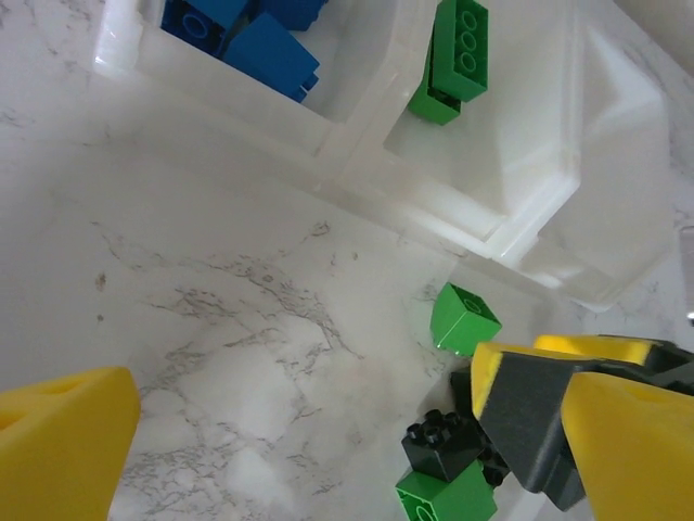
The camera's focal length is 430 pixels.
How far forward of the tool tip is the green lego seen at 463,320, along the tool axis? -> I'd say 5.4 inches.
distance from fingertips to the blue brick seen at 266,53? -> It's 7.3 inches.
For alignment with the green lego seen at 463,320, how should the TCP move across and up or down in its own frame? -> You'd move 2.7 inches to the right and 3.4 inches down.
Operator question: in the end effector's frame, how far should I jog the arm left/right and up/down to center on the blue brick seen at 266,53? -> The in-plane displacement from the gripper axis to the blue brick seen at 266,53 amounts to 1.8 inches to the left and 2.3 inches up.
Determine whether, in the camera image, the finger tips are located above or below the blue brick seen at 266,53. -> The finger tips appear below the blue brick seen at 266,53 in the camera image.
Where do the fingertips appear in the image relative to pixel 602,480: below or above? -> In the image, the fingertips are above pixel 602,480.
